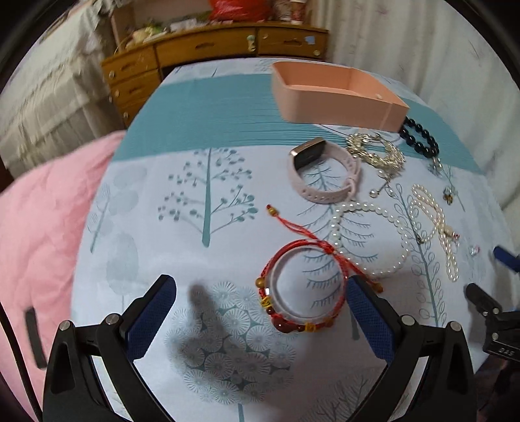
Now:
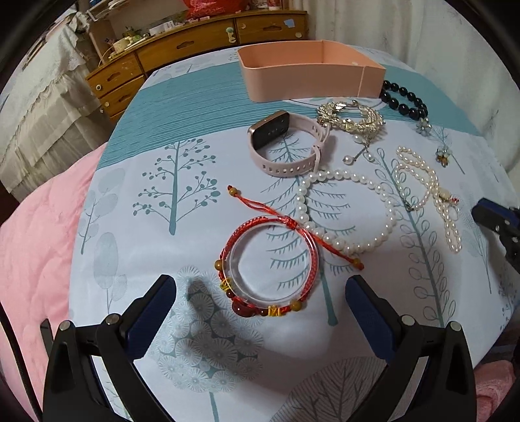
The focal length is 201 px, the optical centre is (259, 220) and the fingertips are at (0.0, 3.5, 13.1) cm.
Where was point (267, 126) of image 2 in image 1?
[306, 151]
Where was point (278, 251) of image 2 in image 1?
[313, 272]
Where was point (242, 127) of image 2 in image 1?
[276, 145]
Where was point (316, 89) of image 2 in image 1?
[345, 118]
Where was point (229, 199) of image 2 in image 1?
[268, 218]
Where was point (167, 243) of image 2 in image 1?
[200, 254]
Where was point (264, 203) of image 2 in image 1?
[302, 226]
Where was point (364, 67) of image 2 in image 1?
[391, 104]
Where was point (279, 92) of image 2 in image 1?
[312, 116]
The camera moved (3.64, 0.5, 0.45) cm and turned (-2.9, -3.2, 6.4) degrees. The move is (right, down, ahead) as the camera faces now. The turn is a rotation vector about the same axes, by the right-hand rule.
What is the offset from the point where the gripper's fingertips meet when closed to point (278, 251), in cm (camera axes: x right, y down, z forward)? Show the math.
Same point in image 1: (313, 272)
Lens distortion: small
Without the rotation = (313, 272) rotated by (2.9, 3.2, -6.4) degrees = (330, 255)
Disparity in x = 330 - 278 = 52 px
Pixels from centre = 330 - 259 = 71 px
Depth = (focal length · move right - pixels from centre · move ahead) / disparity = (201 · 3.64 - 71 · 0.45) / 52 = (731.64 - 31.95) / 52 = 699.69 / 52 = 13.5 cm
Right of the camera = (x - centre x) · depth / focal length = (278 - 259) · 13.5 / 201 = 1.3 cm
Down from the camera = (y - centre y) · depth / focal length = (251 - 220) · 13.5 / 201 = 2.1 cm
Offset = (right, down, depth) - fingertips = (1.3, 2.1, 13.5) - (0.0, 3.5, 13.1) = (1.3, -1.4, 0.4) cm
Would closing now pinch that exact spot? maybe
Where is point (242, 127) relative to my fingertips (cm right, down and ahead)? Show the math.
Same point in image 1: (276, 145)
Lens distortion: small
Without the rotation = (276, 145) rotated by (2.9, 3.2, -6.4) degrees = (279, 131)
Disparity in x = 279 - 242 = 37 px
Pixels from centre = 279 - 259 = 20 px
Depth = (focal length · move right - pixels from centre · move ahead) / disparity = (201 · 3.64 - 20 · 0.45) / 37 = (731.64 - 9) / 37 = 722.64 / 37 = 19.5 cm
Right of the camera ≈ -1.7 cm
Down from the camera ≈ -9.8 cm
Offset = (right, down, depth) - fingertips = (-1.7, -9.8, 19.5) - (0.0, 3.5, 13.1) = (-1.7, -13.3, 6.4) cm
Would closing now pinch that exact spot? no
